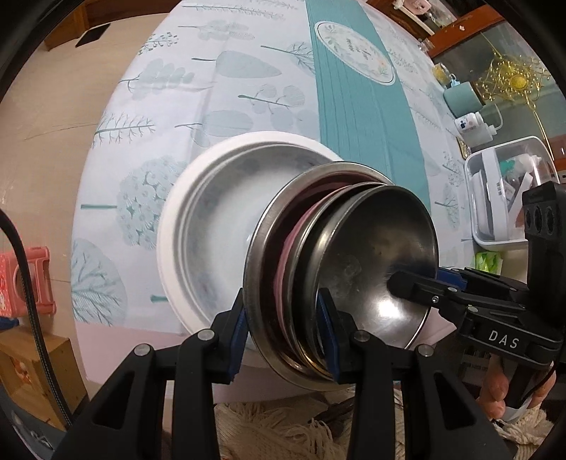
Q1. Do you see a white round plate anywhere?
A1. yes

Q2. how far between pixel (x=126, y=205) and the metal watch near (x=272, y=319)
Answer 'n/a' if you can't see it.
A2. n/a

